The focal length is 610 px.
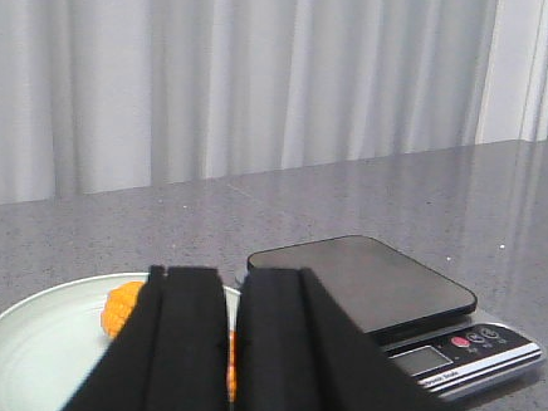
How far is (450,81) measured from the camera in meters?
1.087

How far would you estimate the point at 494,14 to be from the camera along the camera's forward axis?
1.115m

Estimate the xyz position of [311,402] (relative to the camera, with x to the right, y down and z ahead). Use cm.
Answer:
(0.5, 2.6, 8.4)

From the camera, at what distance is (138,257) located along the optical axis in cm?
59.4

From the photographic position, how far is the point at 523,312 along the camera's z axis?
1.759ft

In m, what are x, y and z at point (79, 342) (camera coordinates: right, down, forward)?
(-0.139, 0.098, 0.440)

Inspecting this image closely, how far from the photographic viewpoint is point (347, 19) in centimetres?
91.4

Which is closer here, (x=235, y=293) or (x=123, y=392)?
(x=123, y=392)

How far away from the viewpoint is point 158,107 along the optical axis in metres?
0.792

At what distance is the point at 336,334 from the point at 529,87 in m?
1.263

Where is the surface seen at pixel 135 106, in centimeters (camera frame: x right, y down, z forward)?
(-17.7, -12.6, 77.0)

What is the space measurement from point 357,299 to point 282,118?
0.490 m

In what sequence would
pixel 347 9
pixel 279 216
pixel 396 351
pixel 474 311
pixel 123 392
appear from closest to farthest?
pixel 123 392 → pixel 396 351 → pixel 474 311 → pixel 279 216 → pixel 347 9

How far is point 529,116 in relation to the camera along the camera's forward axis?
1.247 metres

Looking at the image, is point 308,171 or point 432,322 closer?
point 432,322

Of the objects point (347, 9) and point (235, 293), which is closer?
point (235, 293)

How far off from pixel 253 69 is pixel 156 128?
0.536 feet

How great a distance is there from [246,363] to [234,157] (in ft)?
2.641

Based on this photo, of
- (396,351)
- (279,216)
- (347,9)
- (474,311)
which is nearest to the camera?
(396,351)

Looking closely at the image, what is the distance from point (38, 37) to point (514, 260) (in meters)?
0.564

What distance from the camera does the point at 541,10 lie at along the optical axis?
117.9cm

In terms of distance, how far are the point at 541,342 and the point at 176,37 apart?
21.02 inches

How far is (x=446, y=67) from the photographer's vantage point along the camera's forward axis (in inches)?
42.10
